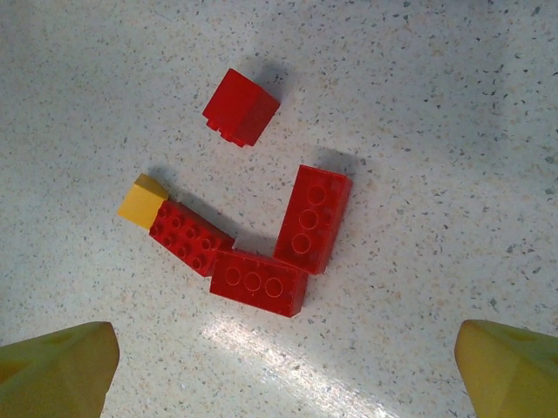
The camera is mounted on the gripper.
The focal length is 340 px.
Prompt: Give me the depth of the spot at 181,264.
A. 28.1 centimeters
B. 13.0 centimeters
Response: A. 28.1 centimeters

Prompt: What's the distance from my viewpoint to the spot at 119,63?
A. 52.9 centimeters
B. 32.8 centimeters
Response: B. 32.8 centimeters

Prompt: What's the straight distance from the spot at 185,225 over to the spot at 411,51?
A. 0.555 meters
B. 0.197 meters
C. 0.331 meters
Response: B. 0.197 meters

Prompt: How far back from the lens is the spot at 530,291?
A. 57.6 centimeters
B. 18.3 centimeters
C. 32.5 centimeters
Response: B. 18.3 centimeters

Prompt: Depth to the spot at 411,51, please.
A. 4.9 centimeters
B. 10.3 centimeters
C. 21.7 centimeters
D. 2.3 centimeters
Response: C. 21.7 centimeters

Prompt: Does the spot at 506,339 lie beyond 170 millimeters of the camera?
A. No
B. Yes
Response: A. No

